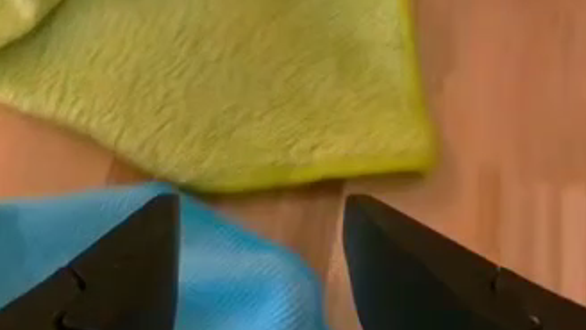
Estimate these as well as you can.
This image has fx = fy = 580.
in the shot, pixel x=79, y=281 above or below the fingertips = below
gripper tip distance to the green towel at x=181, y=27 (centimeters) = 14.5
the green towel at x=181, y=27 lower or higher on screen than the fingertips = higher
